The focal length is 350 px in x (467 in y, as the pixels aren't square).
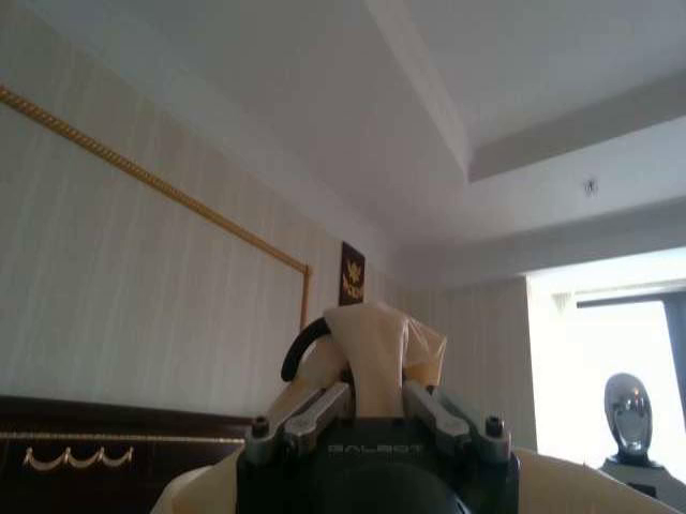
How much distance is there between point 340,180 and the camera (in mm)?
2632

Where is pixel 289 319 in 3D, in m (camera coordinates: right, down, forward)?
(-0.376, 0.277, 2.322)

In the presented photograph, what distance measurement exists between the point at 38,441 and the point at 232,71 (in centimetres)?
147.0

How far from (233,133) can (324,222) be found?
2.965 feet

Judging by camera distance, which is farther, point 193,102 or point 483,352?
point 483,352

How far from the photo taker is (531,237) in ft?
10.165

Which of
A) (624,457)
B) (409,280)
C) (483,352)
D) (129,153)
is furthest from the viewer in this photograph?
(409,280)

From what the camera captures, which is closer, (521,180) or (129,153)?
(129,153)

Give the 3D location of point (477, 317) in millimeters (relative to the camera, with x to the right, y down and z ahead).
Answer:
(1260, 385, 3347)

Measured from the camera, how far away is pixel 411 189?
2.654m

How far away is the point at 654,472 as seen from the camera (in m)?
1.238

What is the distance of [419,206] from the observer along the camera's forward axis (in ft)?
9.329

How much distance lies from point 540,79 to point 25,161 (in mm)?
2413

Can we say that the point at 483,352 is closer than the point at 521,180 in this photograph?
No

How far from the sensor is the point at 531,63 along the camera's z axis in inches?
72.27

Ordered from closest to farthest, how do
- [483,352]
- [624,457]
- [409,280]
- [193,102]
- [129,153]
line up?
[624,457], [129,153], [193,102], [483,352], [409,280]

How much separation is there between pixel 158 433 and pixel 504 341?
2.801m

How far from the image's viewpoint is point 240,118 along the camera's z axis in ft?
6.869

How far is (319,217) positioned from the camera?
2.681 metres

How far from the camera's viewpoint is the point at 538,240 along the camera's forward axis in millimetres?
3058

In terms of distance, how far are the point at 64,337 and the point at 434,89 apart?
6.457 feet

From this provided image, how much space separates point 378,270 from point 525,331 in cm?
137.0

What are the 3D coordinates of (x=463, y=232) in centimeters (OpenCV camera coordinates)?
(106.9, -21.4, 318.0)
